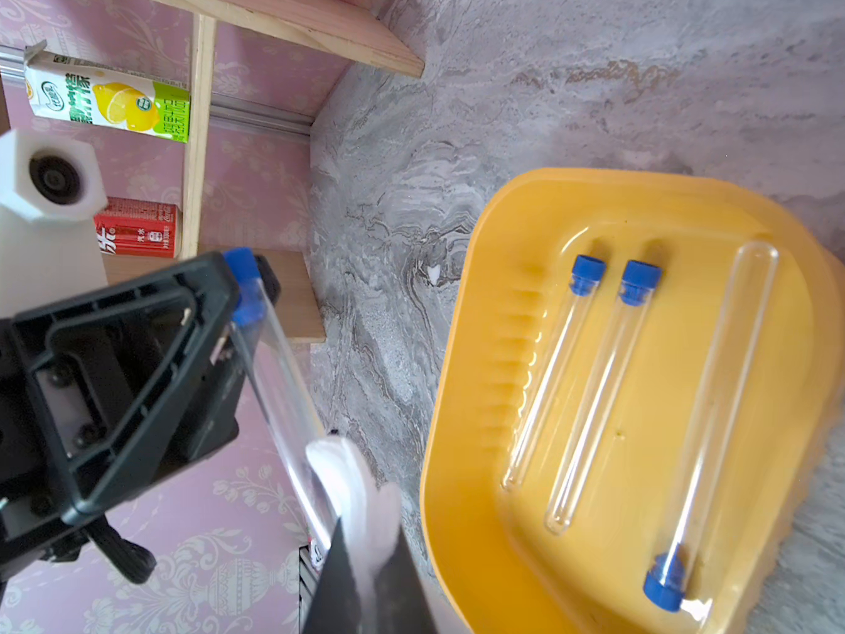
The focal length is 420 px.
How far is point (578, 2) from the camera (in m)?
0.270
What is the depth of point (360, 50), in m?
0.403
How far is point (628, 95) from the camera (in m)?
0.238
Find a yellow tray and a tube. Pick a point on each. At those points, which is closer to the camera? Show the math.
Yellow tray: at (547, 595), depth ≈ 26.1 cm
Tube: at (639, 281), depth ≈ 21.1 cm
Comparison: 21.1 < 26.1
Closer: tube
